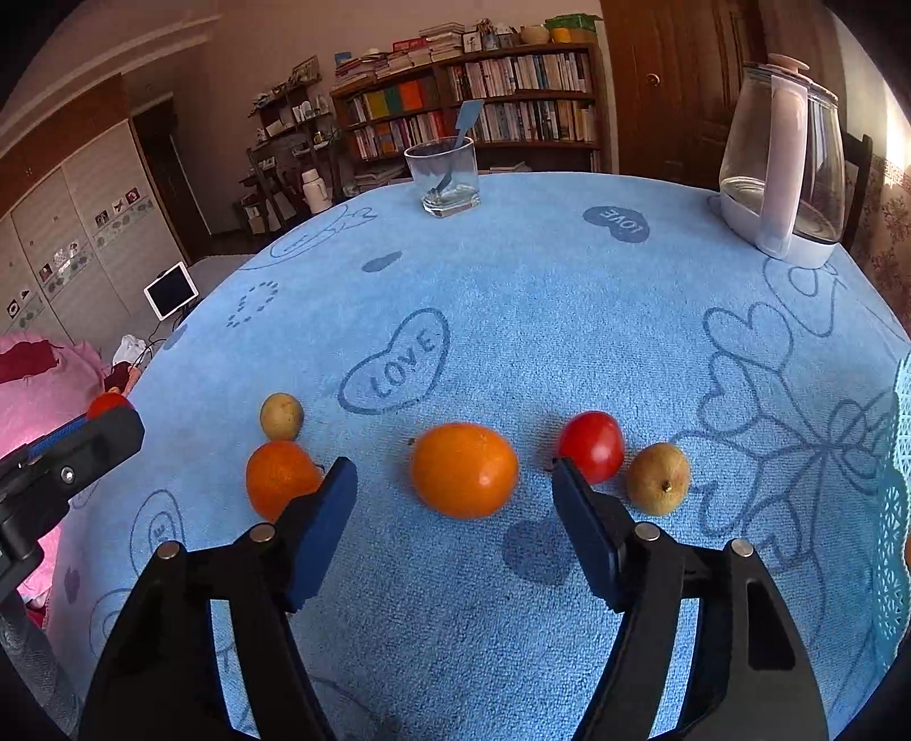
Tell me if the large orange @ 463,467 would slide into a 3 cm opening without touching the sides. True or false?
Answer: False
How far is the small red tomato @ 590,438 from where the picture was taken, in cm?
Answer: 12.3 cm
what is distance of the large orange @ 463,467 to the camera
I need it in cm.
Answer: 12.1 cm
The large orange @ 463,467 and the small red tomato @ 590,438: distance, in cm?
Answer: 4.9 cm
